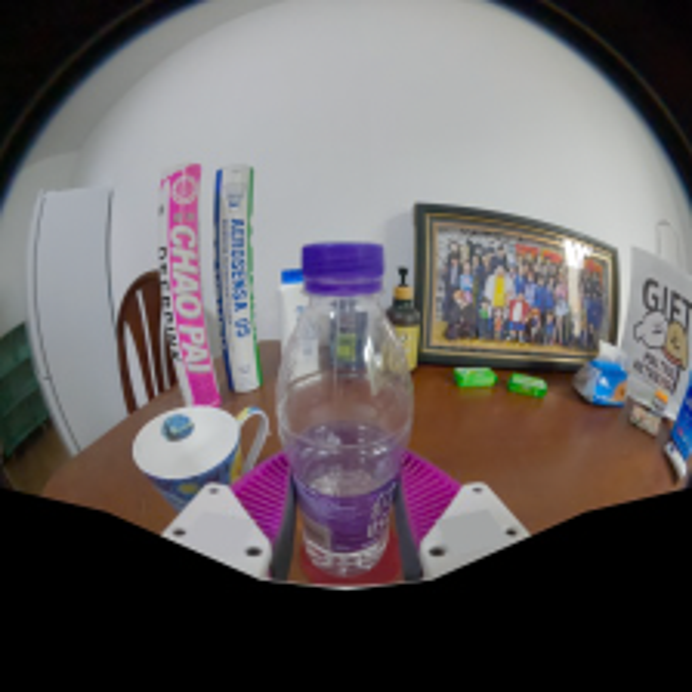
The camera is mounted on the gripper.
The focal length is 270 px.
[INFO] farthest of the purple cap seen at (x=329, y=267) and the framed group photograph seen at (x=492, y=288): The framed group photograph.
